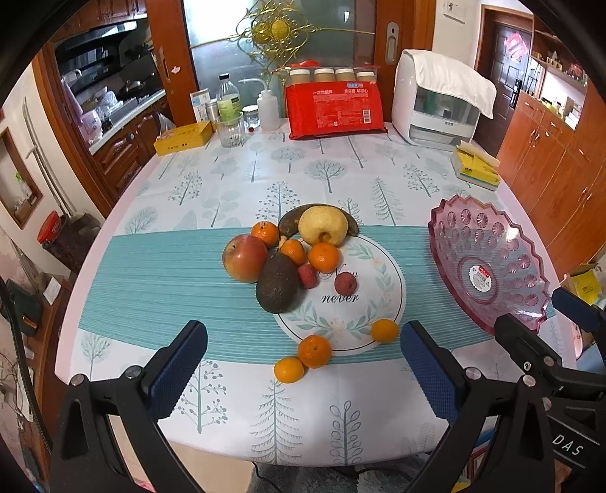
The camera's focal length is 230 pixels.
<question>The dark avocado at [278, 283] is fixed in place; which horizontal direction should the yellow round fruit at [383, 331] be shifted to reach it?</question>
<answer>Left</answer>
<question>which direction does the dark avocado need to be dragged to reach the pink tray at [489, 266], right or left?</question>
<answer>Right</answer>
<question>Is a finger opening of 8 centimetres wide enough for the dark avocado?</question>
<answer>Yes</answer>
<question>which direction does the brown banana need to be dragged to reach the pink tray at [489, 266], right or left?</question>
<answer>Right</answer>
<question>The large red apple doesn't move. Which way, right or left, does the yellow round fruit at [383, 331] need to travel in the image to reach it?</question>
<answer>Left</answer>
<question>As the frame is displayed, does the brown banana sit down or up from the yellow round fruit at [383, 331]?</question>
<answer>Up</answer>
